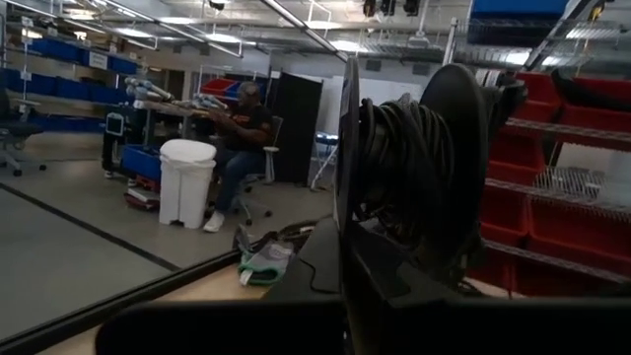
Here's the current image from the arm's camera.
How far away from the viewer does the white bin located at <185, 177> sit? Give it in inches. 105.4
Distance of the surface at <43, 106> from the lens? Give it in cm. 393.6
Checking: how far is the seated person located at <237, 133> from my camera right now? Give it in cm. 303.2
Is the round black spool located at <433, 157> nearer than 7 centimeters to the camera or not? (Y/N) N
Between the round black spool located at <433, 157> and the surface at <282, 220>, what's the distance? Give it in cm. 312.6
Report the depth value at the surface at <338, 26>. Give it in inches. 175.4
